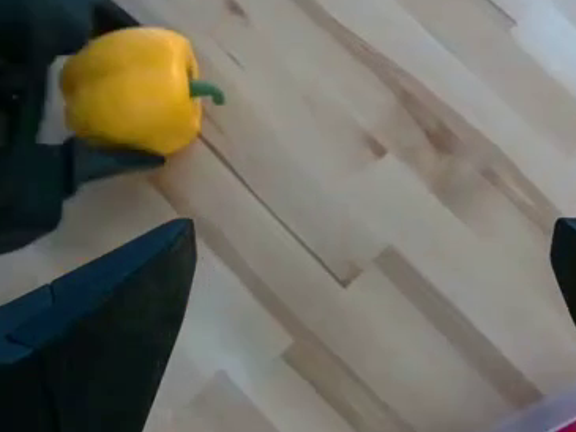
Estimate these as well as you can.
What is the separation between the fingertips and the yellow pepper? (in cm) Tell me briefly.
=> Around 22.1 centimeters, I'd say.
